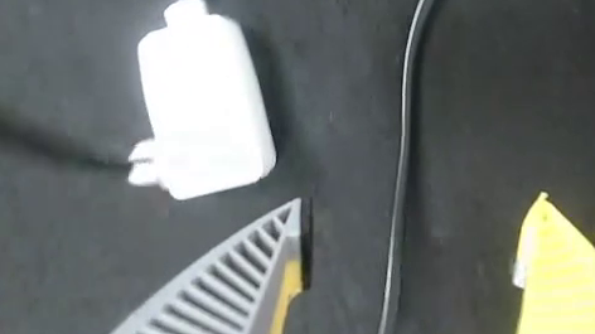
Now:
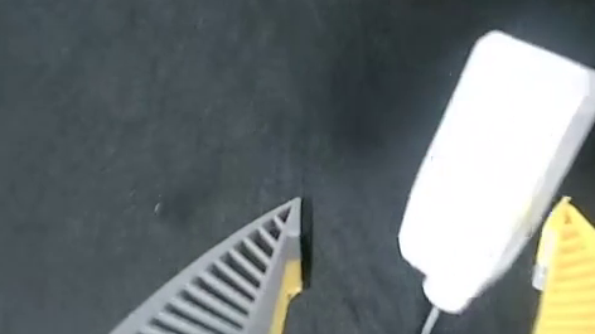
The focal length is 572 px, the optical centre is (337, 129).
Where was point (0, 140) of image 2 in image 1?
out of view
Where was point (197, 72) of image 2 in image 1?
hidden
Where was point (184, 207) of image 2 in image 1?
out of view
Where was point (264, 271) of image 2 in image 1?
on the gripper
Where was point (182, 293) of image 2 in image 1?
on the gripper
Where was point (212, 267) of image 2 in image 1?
on the gripper
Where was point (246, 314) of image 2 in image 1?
on the gripper
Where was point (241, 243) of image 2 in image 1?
on the gripper
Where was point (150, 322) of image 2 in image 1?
on the gripper
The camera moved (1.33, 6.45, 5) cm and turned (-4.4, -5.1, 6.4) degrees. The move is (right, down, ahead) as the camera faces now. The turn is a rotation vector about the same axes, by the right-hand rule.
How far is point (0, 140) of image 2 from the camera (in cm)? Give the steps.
In image 1: out of view, so can't triangulate
Estimated depth ≈ 15.9 cm
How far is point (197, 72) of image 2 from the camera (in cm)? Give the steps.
In image 1: hidden, so can't triangulate
Estimated depth ≈ 14.5 cm
